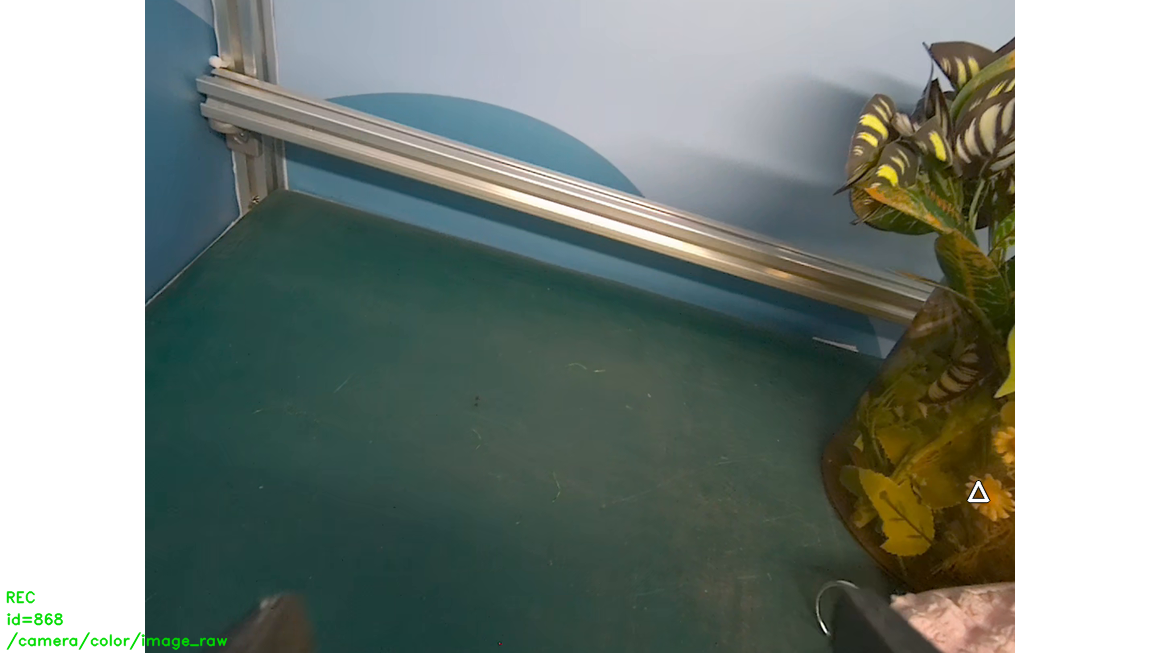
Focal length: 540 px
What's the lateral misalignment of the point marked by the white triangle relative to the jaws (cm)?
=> right 23.3 cm
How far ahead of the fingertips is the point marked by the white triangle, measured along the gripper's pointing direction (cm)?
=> 16.4 cm
